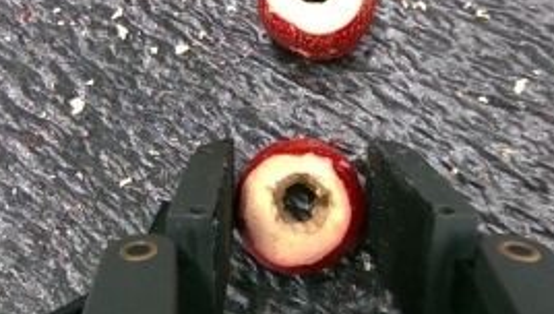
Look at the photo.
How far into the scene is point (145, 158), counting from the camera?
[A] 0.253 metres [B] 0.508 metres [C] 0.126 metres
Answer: [C] 0.126 metres
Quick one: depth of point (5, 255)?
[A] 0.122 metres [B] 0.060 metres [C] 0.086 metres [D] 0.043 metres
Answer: [A] 0.122 metres
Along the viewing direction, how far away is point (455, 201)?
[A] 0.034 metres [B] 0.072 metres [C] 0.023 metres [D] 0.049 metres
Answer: [B] 0.072 metres
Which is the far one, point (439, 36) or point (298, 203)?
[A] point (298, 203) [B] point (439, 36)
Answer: [B] point (439, 36)
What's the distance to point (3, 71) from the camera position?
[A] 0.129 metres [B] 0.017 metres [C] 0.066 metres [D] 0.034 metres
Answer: [A] 0.129 metres
